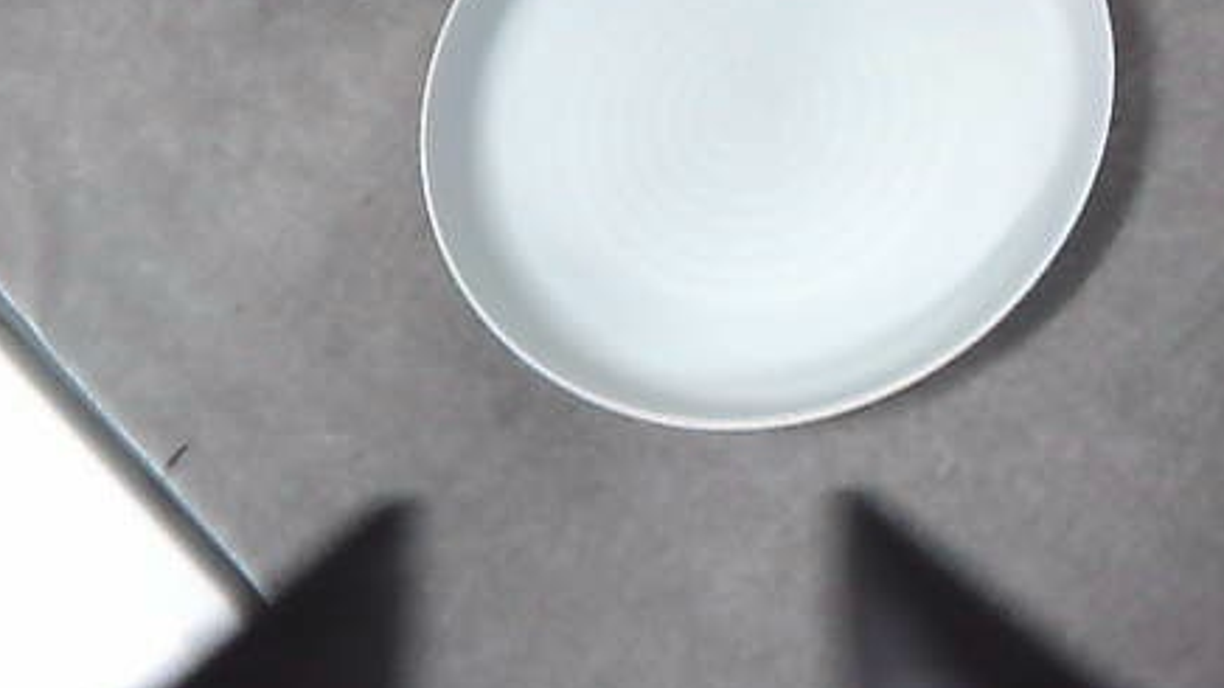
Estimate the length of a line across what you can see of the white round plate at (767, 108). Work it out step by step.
True size: about 18.3 cm
Opposite edges: (425, 108), (1107, 108)
Apparent size = 1107 - 425 = 682 px
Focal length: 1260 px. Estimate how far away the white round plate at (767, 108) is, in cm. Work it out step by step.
Depth = focal length * true size / apparent size = 1260 * 18.3 / 682 = 33.8 cm
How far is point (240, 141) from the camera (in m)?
0.403
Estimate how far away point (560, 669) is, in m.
0.317
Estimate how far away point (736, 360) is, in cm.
32.6
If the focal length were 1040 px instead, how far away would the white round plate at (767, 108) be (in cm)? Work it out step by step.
Depth = focal length * true size / apparent size = 1040 * 18.3 / 682 = 27.9 cm
